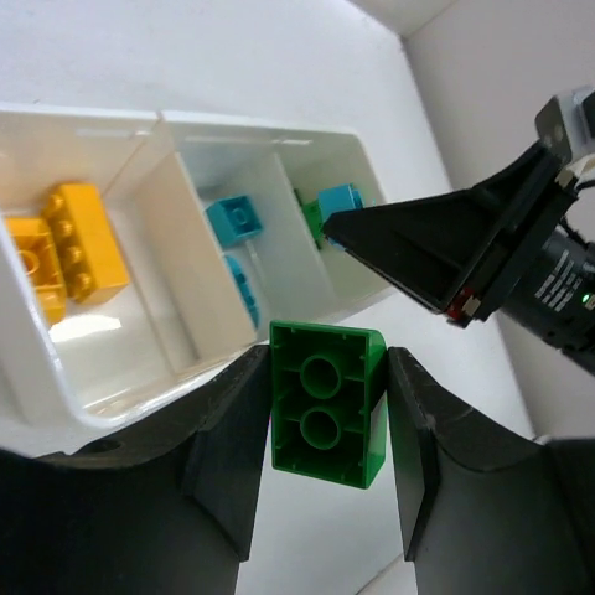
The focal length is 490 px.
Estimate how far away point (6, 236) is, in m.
0.185
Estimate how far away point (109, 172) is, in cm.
28.6
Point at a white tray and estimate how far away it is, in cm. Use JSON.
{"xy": [120, 358], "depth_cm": 29.5}
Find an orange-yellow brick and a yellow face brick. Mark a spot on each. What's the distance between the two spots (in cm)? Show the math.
Orange-yellow brick: at (93, 265), depth ≈ 26.6 cm
Yellow face brick: at (29, 232), depth ≈ 25.7 cm
Offset across the image ≈ 3.4 cm
Depth offset = 26.6 − 25.7 = 0.9 cm
Straight-line distance = √(offset across the image² + depth offset²) = √(3.4² + 0.9²) = 3.5 cm
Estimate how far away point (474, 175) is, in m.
0.807
